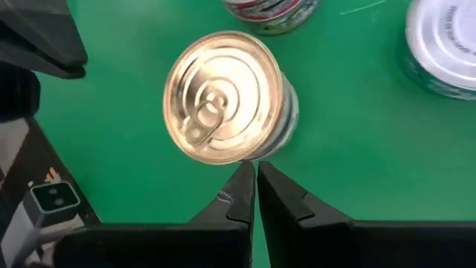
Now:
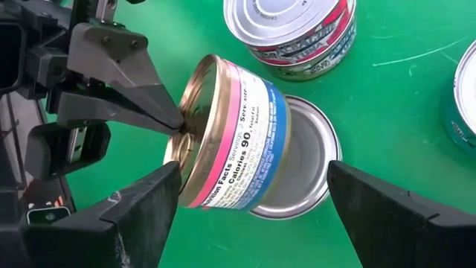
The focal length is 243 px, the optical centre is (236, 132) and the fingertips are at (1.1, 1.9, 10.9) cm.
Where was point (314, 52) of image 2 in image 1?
[289, 5]
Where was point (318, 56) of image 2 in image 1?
[293, 8]
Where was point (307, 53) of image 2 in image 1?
[283, 6]
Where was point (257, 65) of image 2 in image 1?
[237, 23]
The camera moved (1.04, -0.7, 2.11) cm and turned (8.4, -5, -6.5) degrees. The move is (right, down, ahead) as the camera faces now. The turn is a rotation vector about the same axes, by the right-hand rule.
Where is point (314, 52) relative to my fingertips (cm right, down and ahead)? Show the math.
In image 1: (289, 5)
Lens distortion: small
Without the rotation = (289, 5) rotated by (-8.4, 5, 6.5) degrees = (319, 52)
Parallax in x = 319 - 314 = 5 px, too small to triangulate
Depth by eye ~ 16.2 cm
Right of the camera = (x - centre x) * depth / focal length = (314 - 236) * 16.2 / 243 = 5.2 cm
Down from the camera = (y - centre y) * depth / focal length = (52 - 132) * 16.2 / 243 = -5.3 cm
From the fingertips = (right, down, depth) - fingertips = (5.2, -5.3, 16.2) - (1.1, 1.9, 10.9) = (4.1, -7.2, 5.3) cm
Between the fingers? no
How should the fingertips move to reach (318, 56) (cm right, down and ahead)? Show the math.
In image 1: (293, 8)
Lens distortion: small
Without the rotation = (293, 8) rotated by (-8.4, 5, 6.5) degrees = (323, 55)
Parallax in x = 323 - 318 = 5 px, too small to triangulate
Depth by eye ~ 16.7 cm
Right of the camera = (x - centre x) * depth / focal length = (318 - 236) * 16.7 / 243 = 5.6 cm
Down from the camera = (y - centre y) * depth / focal length = (56 - 132) * 16.7 / 243 = -5.2 cm
From the fingertips = (right, down, depth) - fingertips = (5.6, -5.2, 16.7) - (1.1, 1.9, 10.9) = (4.5, -7.1, 5.8) cm
Between the fingers? no
